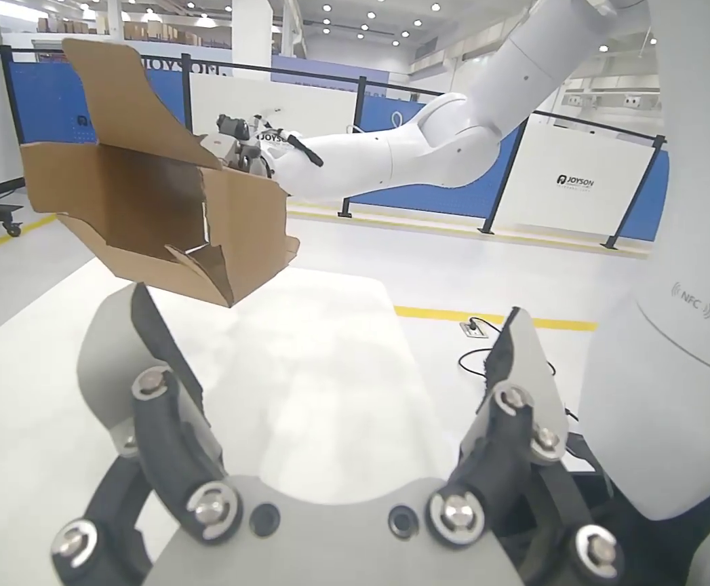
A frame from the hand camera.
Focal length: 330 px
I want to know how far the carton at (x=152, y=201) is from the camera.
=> 0.22 m
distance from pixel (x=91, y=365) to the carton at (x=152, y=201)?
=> 0.18 m
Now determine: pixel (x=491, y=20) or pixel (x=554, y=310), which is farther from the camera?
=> Pixel (x=491, y=20)
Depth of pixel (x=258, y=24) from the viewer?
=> 3.66 m
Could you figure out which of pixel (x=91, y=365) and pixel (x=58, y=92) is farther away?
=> Pixel (x=58, y=92)
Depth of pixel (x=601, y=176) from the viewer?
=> 3.18 m
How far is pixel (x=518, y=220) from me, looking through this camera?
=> 3.45 m
